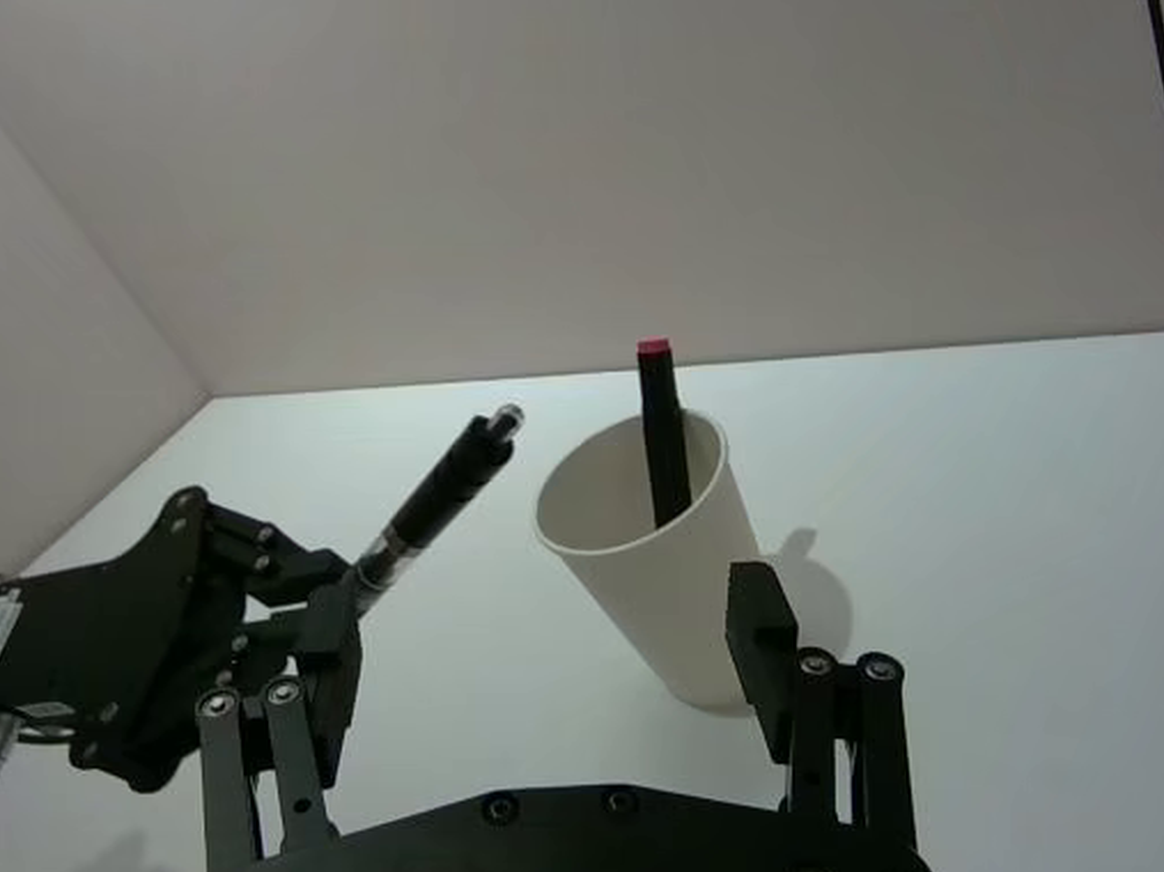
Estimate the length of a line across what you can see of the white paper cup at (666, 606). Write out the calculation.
Real size ≈ 13.1 cm
Endpoints: (614, 426), (696, 706)
Size in the image = √((696 − 614)² + (706 − 426)²) = 292 px
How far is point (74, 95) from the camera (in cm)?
82.2
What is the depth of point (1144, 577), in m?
0.363
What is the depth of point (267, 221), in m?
0.795
